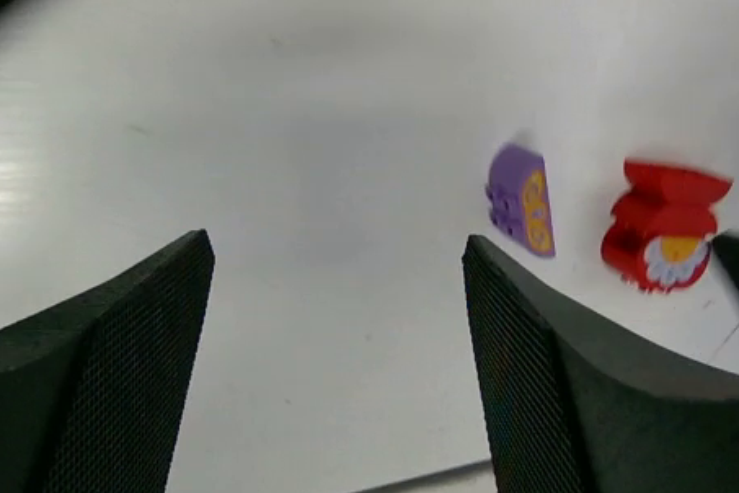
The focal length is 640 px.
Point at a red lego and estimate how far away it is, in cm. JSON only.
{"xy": [658, 240], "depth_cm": 39.6}
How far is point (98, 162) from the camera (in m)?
0.30
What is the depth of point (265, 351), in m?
0.36
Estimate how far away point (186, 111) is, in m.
0.31
